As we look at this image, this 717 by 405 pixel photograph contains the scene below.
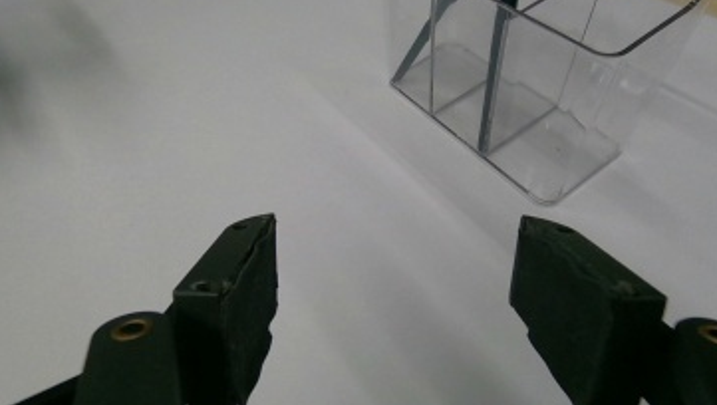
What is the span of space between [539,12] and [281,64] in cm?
17.9

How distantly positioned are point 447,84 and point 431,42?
0.022m

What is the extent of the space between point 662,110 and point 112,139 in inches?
13.00

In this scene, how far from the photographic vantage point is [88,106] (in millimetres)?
305

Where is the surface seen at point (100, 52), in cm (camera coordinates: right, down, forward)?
(-20.6, -11.9, 34.2)

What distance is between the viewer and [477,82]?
0.199m

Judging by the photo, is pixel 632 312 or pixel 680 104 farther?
pixel 680 104

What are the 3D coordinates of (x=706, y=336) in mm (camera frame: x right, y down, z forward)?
(51, 20, 63)

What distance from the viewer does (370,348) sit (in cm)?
18.2

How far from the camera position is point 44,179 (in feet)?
0.885

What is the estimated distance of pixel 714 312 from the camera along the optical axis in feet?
0.565

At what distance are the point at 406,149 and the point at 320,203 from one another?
56 mm

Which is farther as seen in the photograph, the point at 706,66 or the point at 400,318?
the point at 706,66

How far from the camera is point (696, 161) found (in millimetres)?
215

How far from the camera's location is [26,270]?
0.760 feet

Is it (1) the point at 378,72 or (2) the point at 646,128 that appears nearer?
(2) the point at 646,128

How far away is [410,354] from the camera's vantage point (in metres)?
0.178

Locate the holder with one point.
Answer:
(539, 84)
